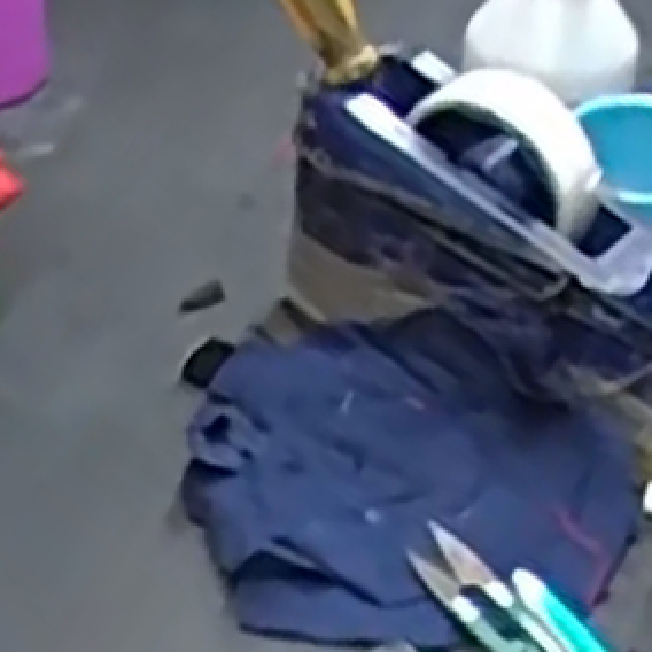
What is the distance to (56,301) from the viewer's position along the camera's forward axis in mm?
742

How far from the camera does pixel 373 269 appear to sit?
0.681 m

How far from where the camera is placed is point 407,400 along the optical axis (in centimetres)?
66.8

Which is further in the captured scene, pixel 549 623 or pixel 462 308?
pixel 462 308

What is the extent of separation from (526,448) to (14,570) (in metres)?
0.195

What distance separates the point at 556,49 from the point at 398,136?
135mm

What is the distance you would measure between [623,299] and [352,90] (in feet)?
0.450

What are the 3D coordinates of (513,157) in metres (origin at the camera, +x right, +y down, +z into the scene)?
(0.071, -0.064, 0.643)

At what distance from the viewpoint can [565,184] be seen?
2.101 ft

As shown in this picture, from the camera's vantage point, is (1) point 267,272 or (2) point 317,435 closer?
(2) point 317,435

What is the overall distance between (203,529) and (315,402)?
74 millimetres

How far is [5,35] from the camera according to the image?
0.851 metres

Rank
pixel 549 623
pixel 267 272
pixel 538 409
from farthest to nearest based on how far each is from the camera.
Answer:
pixel 267 272, pixel 538 409, pixel 549 623

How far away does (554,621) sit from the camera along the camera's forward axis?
0.585m

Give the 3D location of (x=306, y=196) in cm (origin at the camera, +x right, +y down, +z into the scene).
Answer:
(-0.8, -5.3, 69.3)

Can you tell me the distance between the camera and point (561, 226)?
2.133 feet

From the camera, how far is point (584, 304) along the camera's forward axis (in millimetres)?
627

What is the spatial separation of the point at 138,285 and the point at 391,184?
14.5 cm

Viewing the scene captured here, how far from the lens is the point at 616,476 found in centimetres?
64.6

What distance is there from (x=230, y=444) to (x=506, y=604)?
0.123 metres

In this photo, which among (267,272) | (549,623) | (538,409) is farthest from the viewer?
(267,272)

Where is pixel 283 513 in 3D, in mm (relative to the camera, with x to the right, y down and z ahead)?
(-15, 68, 620)

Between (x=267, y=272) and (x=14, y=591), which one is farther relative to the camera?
(x=267, y=272)
